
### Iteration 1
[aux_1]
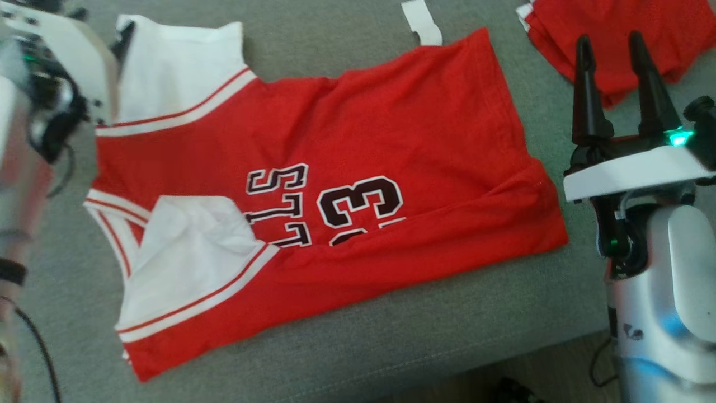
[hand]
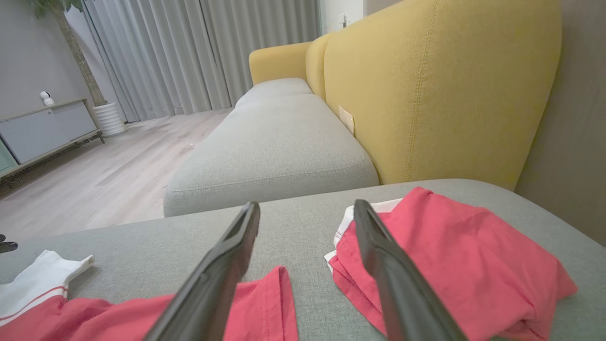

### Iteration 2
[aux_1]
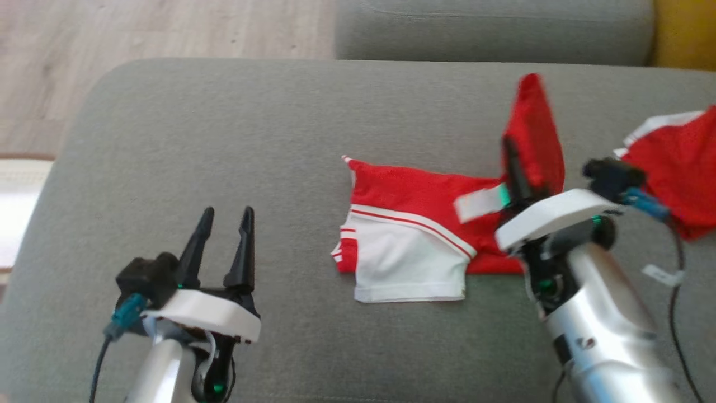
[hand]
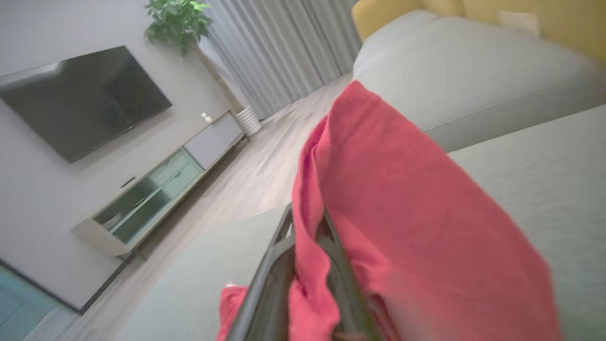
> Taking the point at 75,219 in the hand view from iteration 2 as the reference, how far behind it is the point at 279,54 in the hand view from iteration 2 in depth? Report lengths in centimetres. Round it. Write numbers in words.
One hundred seventy-seven centimetres.
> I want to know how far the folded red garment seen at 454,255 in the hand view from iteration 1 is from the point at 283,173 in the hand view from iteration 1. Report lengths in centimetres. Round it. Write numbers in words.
Forty-two centimetres.
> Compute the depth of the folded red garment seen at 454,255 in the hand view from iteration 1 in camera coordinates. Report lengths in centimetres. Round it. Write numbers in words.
Twenty centimetres.
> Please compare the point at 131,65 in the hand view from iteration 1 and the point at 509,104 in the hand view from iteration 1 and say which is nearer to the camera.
The point at 509,104 in the hand view from iteration 1.
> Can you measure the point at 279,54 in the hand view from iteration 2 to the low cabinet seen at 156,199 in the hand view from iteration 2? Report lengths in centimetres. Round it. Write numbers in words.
Two hundred seventy-four centimetres.
